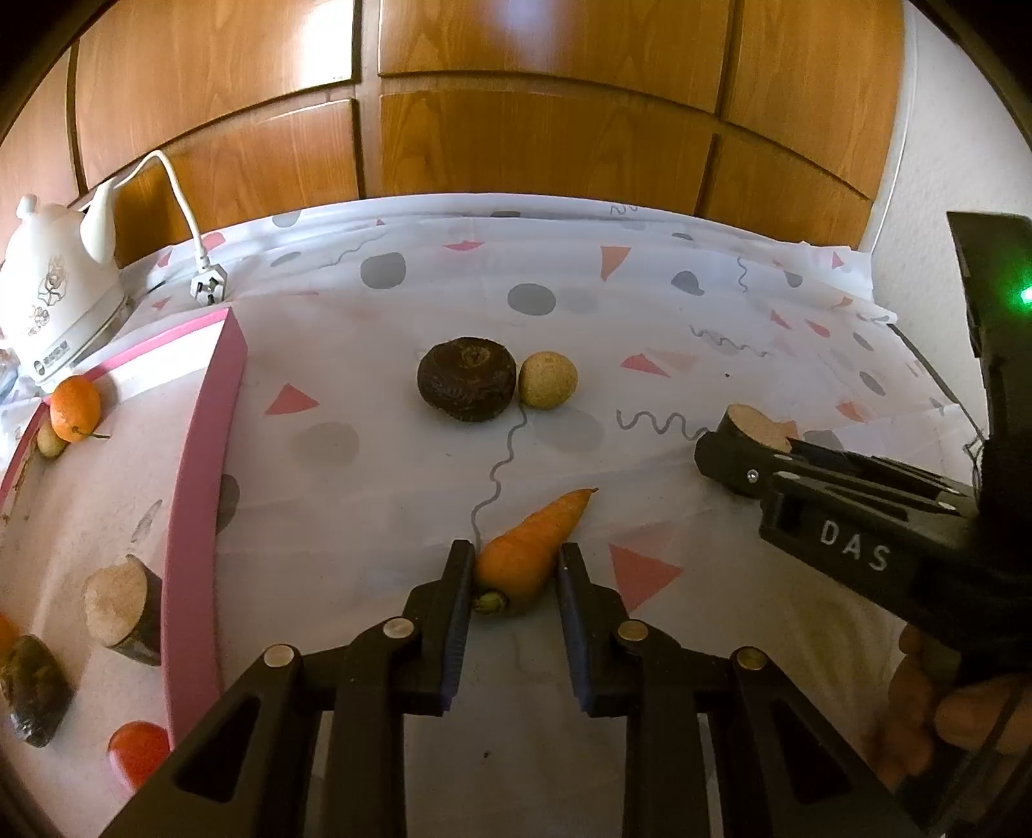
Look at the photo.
[request] how wide is the tan ball-shaped fruit seen at (x=546, y=374), more than 40 mm?
[reply] No.
[request] Does the dark round fruit seen at (x=467, y=376) measure wider than 20 mm across?
[reply] Yes.
[request] In three-dimensional space, how far apart are the dark round fruit seen at (x=467, y=376) and the carrot seen at (x=514, y=565) (mm)? Just the number.
[reply] 81
